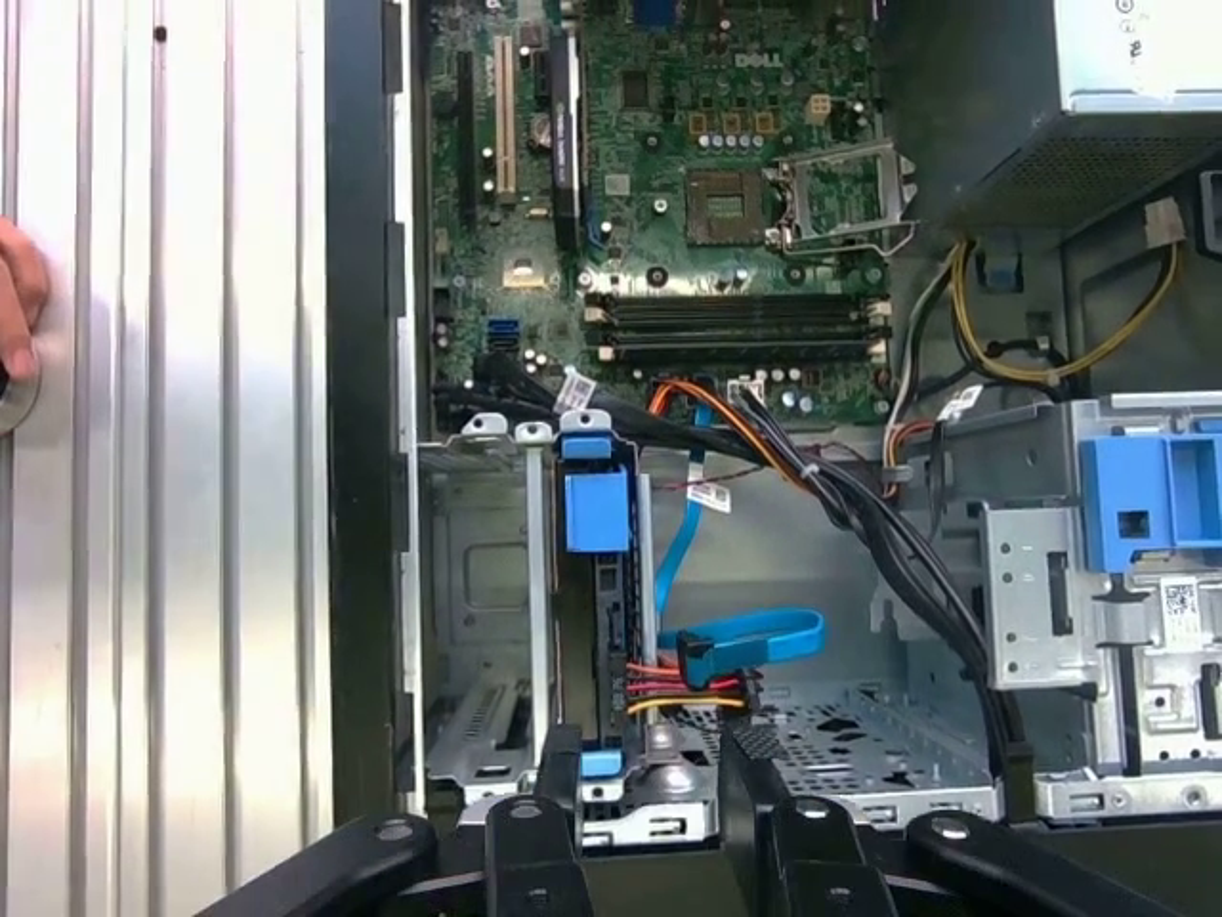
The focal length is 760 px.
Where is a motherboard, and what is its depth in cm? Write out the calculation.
Location: (669, 176)
Endpoints: (432, 213), (896, 213)
Apparent span = 896 - 432 = 464 px
Real span ~ 24.4 cm
Depth = focal length * real span / apparent span = 760 * 24.4 / 464 = 40.0 cm
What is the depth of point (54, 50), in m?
0.42
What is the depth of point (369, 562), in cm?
23.6
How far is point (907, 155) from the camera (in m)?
0.39
